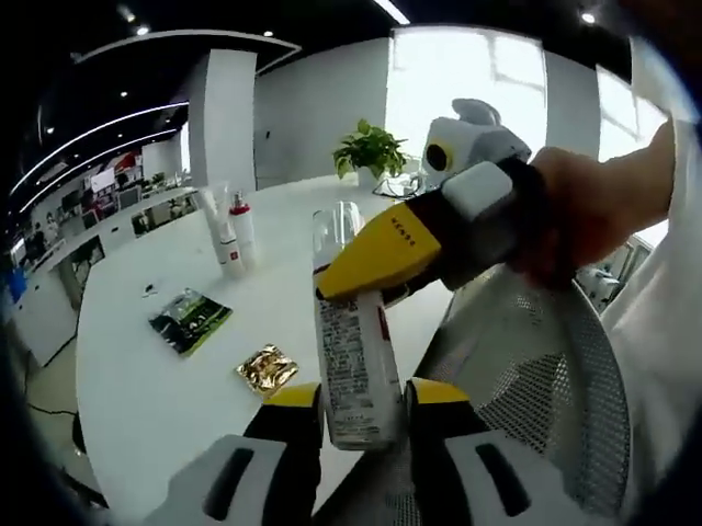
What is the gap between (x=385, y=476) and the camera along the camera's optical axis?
6.15 inches

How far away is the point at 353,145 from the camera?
1.05 meters

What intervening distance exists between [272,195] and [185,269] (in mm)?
707

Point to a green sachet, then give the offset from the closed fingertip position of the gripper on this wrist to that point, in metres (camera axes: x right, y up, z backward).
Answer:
(190, 317), offset (-0.284, -0.016, -0.180)

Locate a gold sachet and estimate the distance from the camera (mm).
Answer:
(268, 368), 248 mm

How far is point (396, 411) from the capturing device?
0.262 feet

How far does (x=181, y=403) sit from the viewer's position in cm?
18.2

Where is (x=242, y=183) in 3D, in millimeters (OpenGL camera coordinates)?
(-1519, 1195, -2494)

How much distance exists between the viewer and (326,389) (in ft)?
0.28

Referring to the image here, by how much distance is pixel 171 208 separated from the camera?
348.9cm

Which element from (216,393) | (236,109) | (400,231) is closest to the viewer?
(400,231)

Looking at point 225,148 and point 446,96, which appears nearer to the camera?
point 446,96

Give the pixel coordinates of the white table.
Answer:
[143,406]

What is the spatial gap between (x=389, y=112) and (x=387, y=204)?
2019mm

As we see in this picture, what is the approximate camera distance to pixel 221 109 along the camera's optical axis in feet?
5.76

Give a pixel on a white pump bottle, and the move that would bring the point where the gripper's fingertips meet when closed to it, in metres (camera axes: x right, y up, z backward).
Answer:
(352,363), offset (-0.001, 0.017, 0.039)

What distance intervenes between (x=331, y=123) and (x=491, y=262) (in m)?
3.07

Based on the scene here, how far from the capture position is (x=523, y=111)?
1421mm

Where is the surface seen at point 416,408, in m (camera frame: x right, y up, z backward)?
(0.022, -0.053, -0.081)

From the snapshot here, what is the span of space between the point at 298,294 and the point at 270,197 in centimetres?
80.8

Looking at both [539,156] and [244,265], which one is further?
[244,265]
